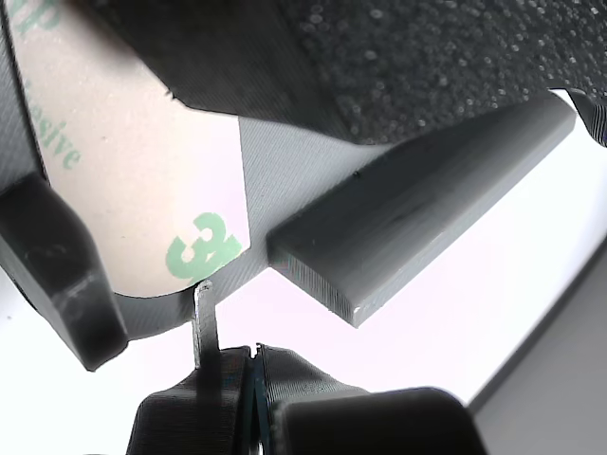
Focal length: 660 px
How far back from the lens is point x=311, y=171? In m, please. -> about 0.116 metres
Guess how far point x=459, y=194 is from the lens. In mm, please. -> about 127 millimetres
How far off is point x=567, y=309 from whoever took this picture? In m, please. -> about 0.749 metres
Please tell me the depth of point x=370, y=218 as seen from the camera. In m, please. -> about 0.120 metres
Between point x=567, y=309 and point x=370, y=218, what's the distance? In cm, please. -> about 70.2 centimetres
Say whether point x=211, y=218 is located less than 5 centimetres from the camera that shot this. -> no
